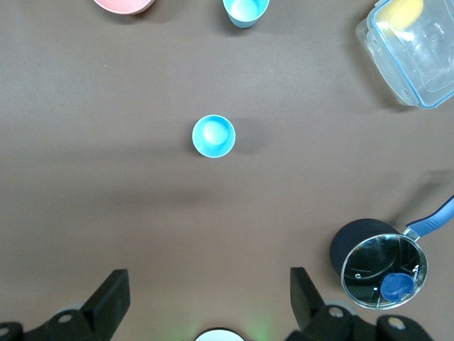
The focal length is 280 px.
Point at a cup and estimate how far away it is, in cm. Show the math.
Pixel: (213, 133)
Edge pixels: (213, 114), (213, 158)
Span in pixels = 158 − 114 = 44 px
Actual span ≈ 8.4 cm
Depth = focal length × actual span ÷ span in pixels = 280 × 8.4 ÷ 44 = 53.5 cm
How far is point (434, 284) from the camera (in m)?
0.641
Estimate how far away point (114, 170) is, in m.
0.590
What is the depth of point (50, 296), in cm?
66.7
